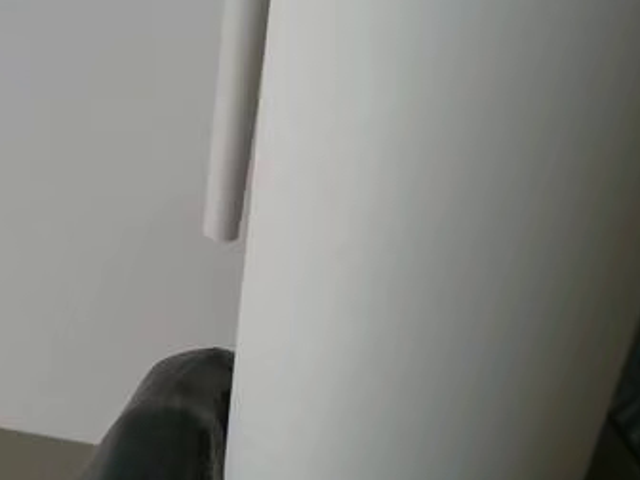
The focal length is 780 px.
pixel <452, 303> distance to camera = 56 mm.
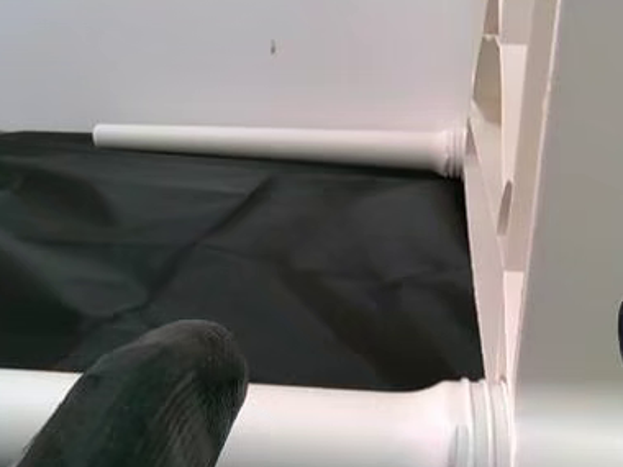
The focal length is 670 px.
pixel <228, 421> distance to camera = 96 mm.
